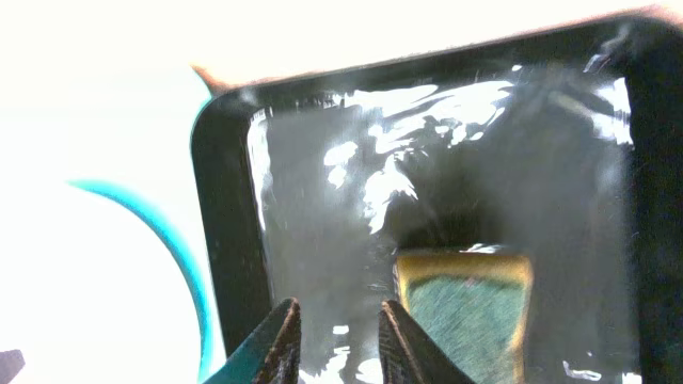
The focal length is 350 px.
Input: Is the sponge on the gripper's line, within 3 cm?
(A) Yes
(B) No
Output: B
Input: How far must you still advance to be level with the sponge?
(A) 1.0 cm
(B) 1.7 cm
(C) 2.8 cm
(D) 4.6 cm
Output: D
